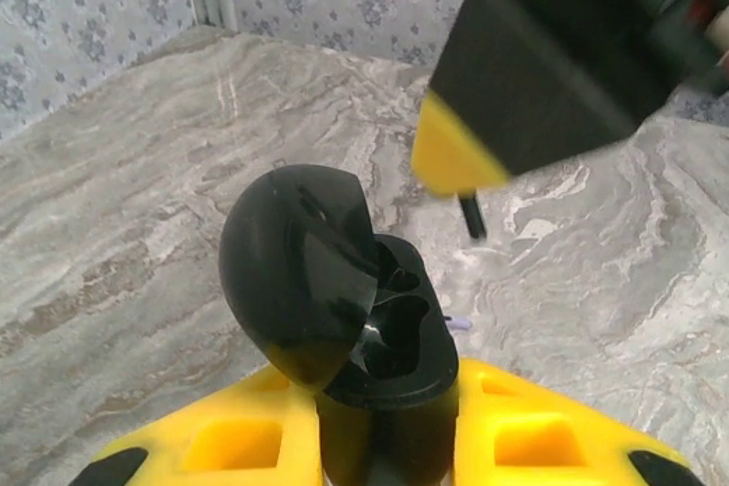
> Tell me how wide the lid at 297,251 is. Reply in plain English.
Around 2.0 centimeters, I'd say.
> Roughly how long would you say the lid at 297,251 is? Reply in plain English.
Around 2.9 centimeters, longest side.
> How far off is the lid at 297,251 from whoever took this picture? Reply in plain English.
Estimated at 6.6 centimeters.
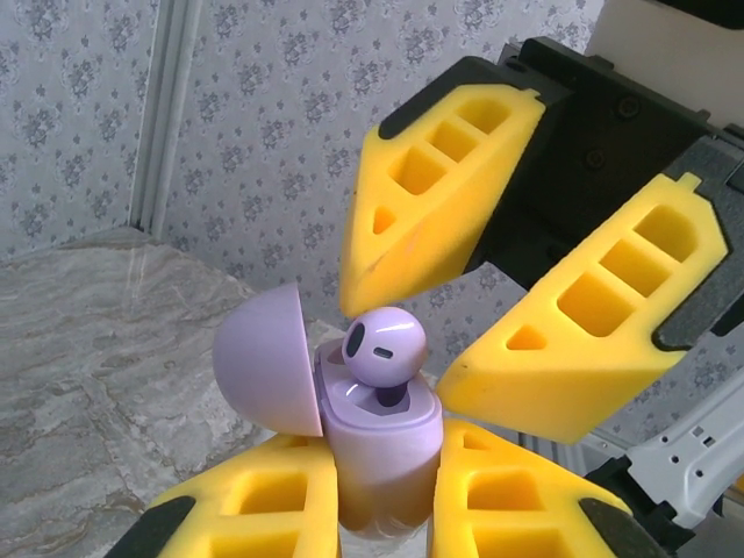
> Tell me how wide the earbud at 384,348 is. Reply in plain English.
Around 1.5 centimeters, I'd say.
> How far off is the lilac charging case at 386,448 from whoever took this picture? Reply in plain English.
Estimated at 7.1 centimeters.
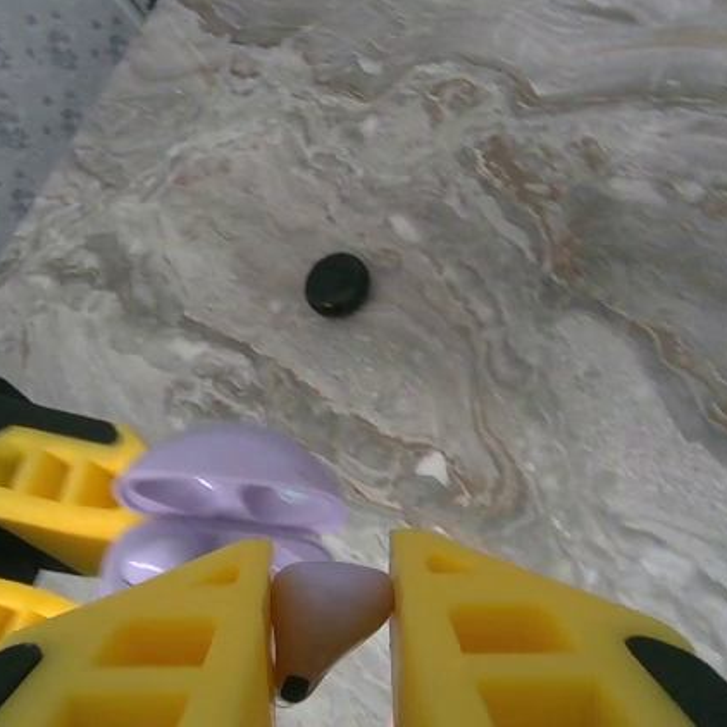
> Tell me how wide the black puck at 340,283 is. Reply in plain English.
Around 4.7 centimeters, I'd say.
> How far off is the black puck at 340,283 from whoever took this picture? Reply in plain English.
Estimated at 47.8 centimeters.
